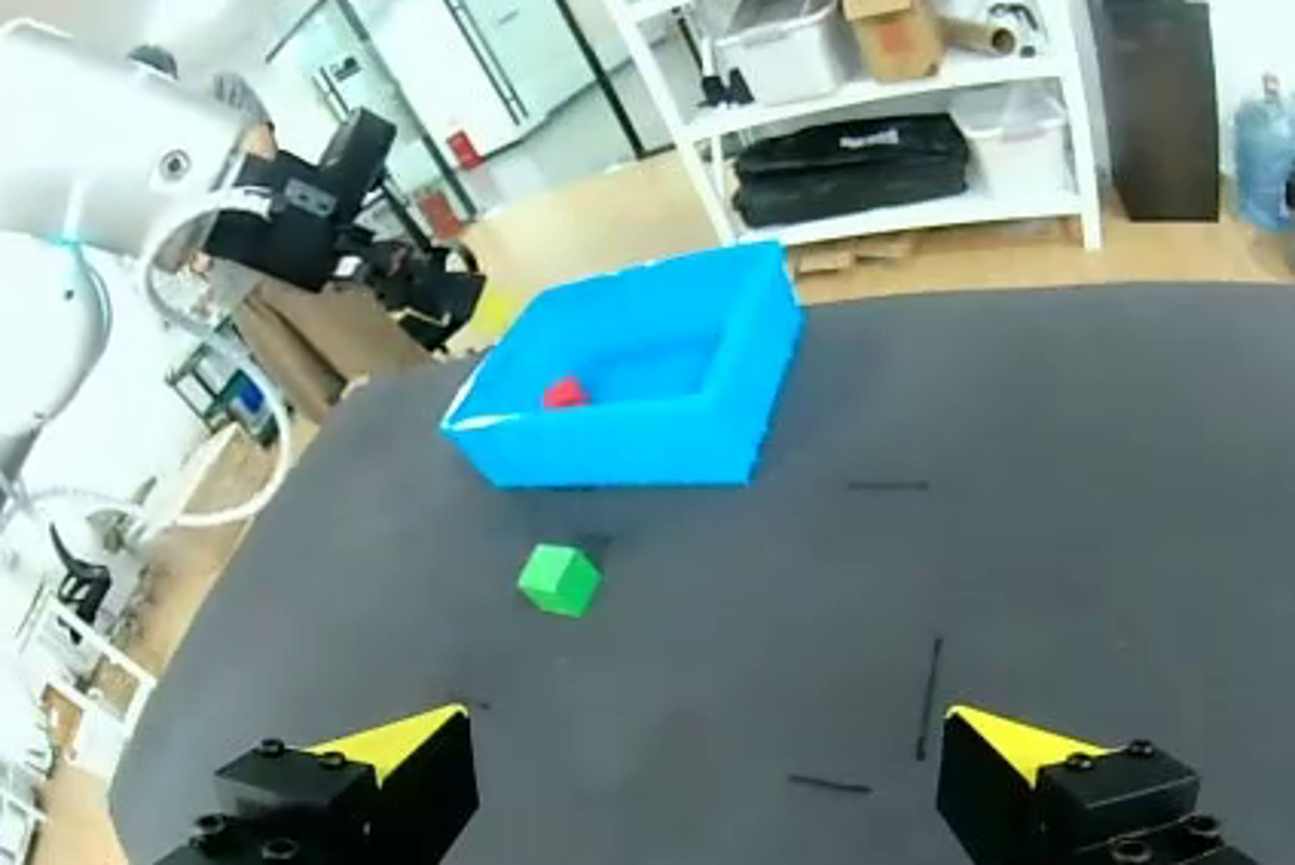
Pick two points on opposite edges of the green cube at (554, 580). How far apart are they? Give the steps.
True size ≈ 4.9 cm
Edge pixels: (517, 580), (600, 580)
Apparent size = 600 - 517 = 83 px
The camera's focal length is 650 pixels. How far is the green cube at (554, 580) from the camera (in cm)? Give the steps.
Distance = focal length × true size / apparent size = 650 × 4.9 / 83 = 38.4 cm
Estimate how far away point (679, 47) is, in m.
2.802
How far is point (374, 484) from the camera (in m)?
0.577
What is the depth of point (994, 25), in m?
1.197
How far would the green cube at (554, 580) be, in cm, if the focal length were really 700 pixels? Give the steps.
Distance = focal length × true size / apparent size = 700 × 4.9 / 83 = 41.3 cm
